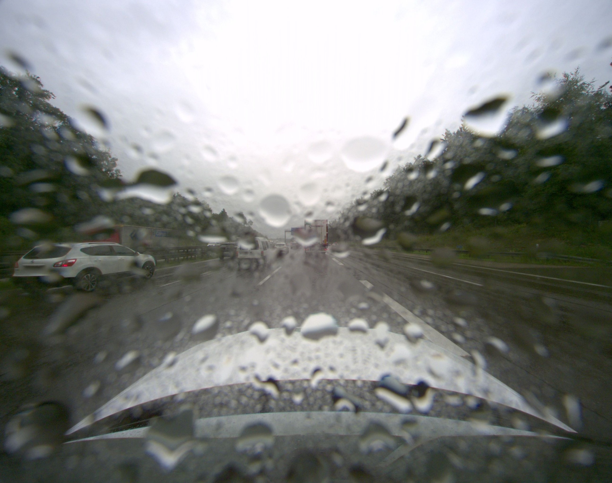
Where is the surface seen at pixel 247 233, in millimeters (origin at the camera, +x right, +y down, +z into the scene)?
(-3846, -424, 14094)

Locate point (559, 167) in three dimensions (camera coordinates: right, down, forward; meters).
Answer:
(16.71, -4.82, 15.34)

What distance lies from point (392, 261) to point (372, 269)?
5.30m

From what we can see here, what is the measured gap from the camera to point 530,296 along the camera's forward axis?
242 inches

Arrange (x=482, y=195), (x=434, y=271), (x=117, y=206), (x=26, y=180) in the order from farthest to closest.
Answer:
(x=117, y=206), (x=26, y=180), (x=482, y=195), (x=434, y=271)

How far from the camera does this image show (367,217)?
74.4 m

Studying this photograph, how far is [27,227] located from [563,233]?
58802mm

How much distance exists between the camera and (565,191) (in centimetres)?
1566

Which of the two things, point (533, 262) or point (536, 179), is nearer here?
point (533, 262)

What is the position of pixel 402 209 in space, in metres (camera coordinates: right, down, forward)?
(21.98, -7.23, 54.37)

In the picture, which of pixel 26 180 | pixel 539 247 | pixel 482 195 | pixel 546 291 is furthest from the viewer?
pixel 26 180

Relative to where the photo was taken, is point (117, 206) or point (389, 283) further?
point (117, 206)

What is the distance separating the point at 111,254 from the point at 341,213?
66.4 ft

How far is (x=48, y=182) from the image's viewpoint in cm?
4157

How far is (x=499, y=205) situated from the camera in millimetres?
22128

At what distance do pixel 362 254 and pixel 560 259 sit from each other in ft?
50.5

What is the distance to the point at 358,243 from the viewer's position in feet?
251

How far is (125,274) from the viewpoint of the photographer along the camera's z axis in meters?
8.76

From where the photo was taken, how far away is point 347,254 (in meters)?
25.2

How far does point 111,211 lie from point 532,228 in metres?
72.4

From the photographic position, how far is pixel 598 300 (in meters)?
5.68

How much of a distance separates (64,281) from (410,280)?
36.8ft

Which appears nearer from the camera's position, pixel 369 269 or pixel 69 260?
pixel 69 260
